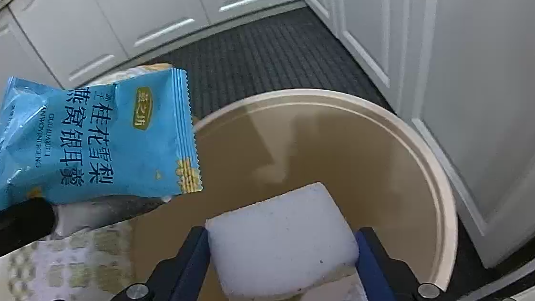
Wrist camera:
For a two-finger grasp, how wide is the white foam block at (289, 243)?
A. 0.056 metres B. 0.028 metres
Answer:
A
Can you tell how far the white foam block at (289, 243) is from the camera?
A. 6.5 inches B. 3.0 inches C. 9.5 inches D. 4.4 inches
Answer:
D
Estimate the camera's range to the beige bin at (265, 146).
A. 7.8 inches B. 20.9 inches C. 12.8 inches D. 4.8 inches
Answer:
C
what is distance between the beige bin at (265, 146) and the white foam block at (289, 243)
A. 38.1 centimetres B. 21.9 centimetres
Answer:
B
